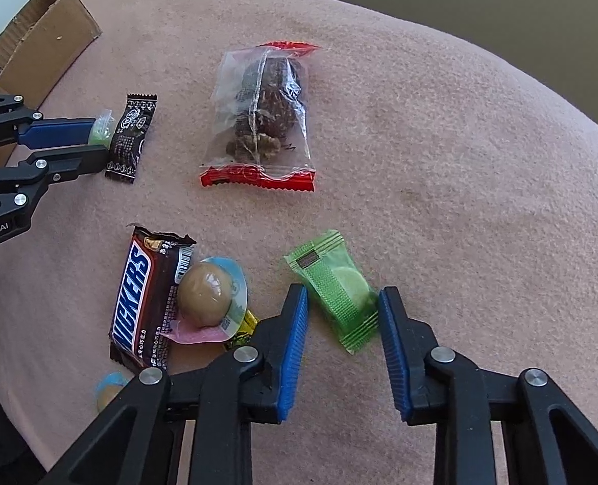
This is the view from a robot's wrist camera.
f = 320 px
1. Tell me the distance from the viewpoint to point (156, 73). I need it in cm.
17.0 centimetres.
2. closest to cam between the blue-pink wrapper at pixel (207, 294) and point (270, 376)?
Point (270, 376).
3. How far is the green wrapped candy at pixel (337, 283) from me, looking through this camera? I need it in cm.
12.0 centimetres.
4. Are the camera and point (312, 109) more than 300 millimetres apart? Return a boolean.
False
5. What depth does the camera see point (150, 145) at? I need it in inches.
6.3 inches.
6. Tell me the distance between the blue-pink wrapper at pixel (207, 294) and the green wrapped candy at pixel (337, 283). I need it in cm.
5.2 centimetres.
